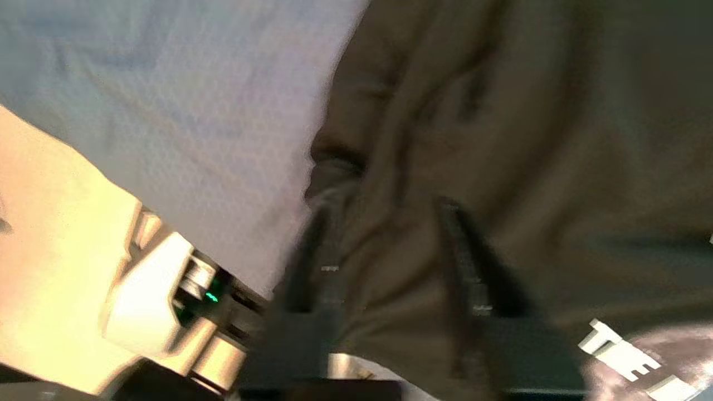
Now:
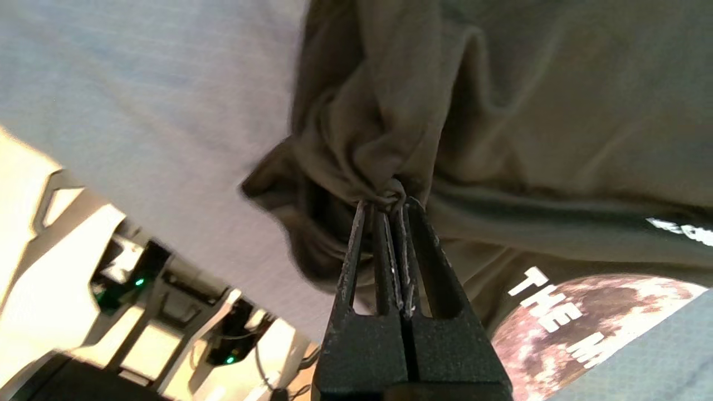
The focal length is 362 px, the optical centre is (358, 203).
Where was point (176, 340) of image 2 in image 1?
[242, 352]
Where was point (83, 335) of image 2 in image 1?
[166, 344]
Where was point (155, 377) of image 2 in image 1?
[226, 387]
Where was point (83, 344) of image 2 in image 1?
[168, 353]
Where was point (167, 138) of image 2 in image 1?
[226, 181]
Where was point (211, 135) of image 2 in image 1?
[261, 178]
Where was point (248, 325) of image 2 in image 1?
hidden
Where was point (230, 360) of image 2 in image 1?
hidden
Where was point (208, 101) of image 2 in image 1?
[257, 150]
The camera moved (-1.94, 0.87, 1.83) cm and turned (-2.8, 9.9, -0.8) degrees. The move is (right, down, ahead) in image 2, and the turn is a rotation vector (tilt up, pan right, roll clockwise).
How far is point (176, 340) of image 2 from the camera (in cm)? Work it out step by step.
Match in image 1: (242, 352)
Lens distortion: small
Corrected for the turn = (242, 352) rotated by (2.8, -9.9, 0.8) degrees = (169, 340)
Parallax in x = 169 - 176 = -7 px, too small to triangulate
Depth by eye ≈ 73.9 cm
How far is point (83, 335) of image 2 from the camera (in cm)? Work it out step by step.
Match in image 1: (166, 344)
Lens distortion: small
Corrected for the turn = (166, 344) rotated by (2.8, -9.9, 0.8) degrees = (79, 336)
Parallax in x = 79 - 83 = -4 px, too small to triangulate
Depth by eye ≈ 79.0 cm
